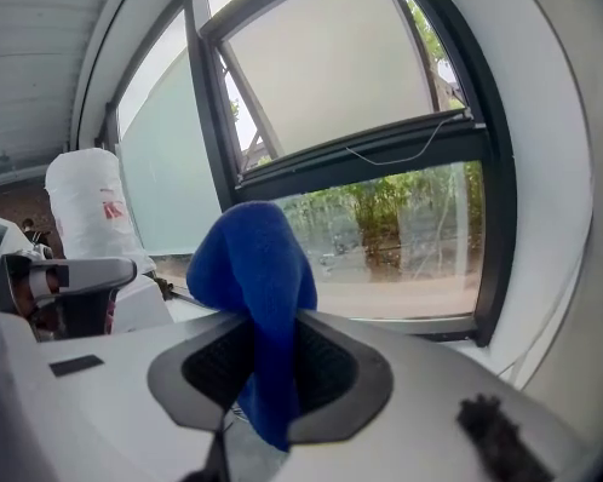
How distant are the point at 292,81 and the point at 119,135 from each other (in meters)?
2.042

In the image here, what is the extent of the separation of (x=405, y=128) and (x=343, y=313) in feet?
2.444

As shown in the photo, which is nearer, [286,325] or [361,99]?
[286,325]

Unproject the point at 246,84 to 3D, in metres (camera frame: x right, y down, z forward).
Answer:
(-0.250, -0.761, 0.670)

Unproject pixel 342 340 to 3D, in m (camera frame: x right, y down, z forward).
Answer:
(0.018, 0.042, 0.074)

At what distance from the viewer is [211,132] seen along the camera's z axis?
0.593 metres

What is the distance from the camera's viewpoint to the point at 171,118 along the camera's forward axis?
2.614 ft

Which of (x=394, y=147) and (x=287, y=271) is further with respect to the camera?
(x=394, y=147)

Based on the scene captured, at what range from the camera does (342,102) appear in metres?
0.622

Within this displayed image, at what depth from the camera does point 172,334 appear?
64mm

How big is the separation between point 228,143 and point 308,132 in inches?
14.05

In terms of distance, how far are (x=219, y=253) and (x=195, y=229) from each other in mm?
1100

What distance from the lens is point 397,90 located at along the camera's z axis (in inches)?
21.08

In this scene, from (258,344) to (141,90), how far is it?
6.344 feet

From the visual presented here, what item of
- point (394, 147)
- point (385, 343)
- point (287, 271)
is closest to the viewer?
point (385, 343)

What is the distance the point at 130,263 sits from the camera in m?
0.135

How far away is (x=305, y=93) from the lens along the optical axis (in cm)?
64.1

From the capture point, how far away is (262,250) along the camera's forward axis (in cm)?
9.6

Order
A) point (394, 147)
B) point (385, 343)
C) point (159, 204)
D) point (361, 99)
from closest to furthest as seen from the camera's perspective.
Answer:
point (385, 343) < point (394, 147) < point (361, 99) < point (159, 204)

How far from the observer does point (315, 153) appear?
0.516 metres

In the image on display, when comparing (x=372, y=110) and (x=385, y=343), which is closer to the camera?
(x=385, y=343)

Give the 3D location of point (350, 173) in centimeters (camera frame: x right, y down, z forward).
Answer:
(14.9, -19.6, 51.5)

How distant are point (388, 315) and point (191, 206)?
1164mm
